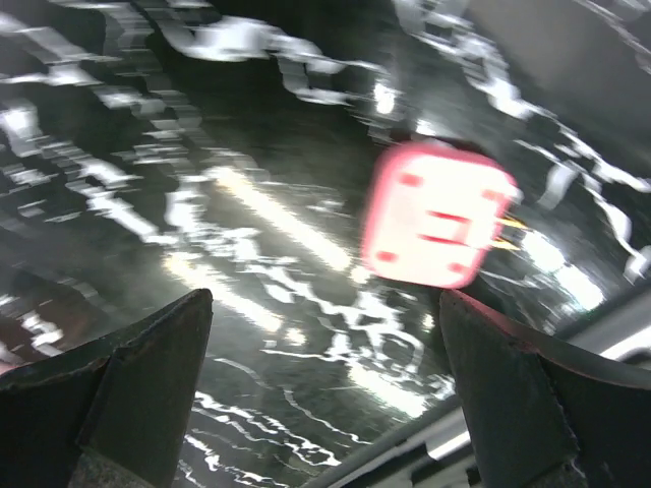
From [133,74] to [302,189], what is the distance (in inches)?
3.39

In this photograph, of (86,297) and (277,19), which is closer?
(277,19)

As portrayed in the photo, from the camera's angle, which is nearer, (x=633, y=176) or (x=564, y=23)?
(x=564, y=23)

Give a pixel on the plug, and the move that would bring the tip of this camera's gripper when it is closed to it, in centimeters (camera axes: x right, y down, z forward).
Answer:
(439, 214), offset (5.1, -3.5, 3.0)

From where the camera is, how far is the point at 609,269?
21.5 centimetres

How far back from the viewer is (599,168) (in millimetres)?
184

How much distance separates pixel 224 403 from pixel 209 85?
20.9 centimetres

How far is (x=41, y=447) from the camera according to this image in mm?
62

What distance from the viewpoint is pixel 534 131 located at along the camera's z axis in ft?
0.576

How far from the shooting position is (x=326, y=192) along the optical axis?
192 mm

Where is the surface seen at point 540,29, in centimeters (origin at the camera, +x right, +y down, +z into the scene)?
(8.3, -8.6, 15.5)

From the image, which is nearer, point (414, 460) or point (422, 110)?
point (422, 110)

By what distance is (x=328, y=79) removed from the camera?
0.165 metres

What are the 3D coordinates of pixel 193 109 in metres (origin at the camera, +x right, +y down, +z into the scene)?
(-0.059, -0.060, 0.172)

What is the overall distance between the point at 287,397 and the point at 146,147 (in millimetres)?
183

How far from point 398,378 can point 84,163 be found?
0.218 meters

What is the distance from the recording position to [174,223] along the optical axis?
0.201 m

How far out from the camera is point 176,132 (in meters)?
0.177
